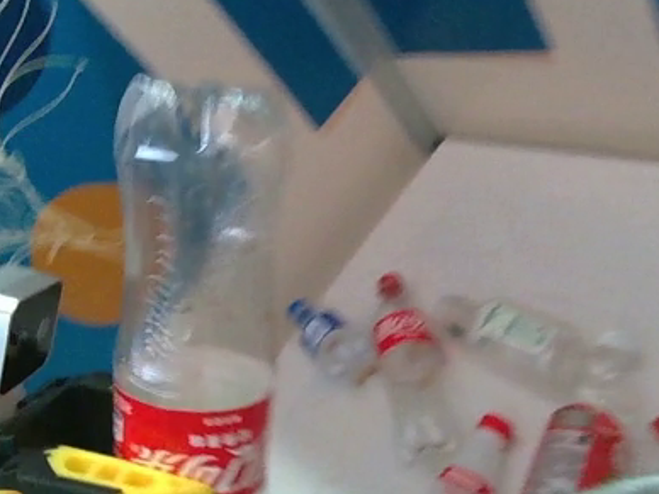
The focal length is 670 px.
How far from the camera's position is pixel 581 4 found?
0.62 meters

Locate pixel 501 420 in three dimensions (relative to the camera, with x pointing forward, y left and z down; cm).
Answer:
(58.1, -15.4, 15.4)

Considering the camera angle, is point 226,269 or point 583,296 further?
point 583,296

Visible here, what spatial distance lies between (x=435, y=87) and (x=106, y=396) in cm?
69.0

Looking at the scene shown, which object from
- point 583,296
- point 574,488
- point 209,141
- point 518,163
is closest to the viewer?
point 209,141

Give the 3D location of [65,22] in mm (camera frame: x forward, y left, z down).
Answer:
(694, 266, -225)

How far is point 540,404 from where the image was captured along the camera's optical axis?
1.934ft

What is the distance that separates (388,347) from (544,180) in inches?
11.09

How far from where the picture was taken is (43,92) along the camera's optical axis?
27.34 inches

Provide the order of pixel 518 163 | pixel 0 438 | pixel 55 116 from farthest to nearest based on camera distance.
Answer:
pixel 518 163 → pixel 55 116 → pixel 0 438

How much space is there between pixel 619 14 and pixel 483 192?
0.27m

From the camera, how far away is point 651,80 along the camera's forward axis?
639mm

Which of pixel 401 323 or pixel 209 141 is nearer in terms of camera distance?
pixel 209 141

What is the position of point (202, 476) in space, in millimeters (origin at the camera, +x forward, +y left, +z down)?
(252, 48, 88)

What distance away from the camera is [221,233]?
0.24m

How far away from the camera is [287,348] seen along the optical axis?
849 millimetres

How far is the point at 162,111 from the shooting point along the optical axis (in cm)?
23.0

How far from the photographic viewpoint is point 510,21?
2.309ft

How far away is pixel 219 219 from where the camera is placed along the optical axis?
0.24 m

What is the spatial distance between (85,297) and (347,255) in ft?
1.21

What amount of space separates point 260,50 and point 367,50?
0.496 feet

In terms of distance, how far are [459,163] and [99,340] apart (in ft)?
1.65

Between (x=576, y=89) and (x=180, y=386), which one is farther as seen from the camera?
(x=576, y=89)
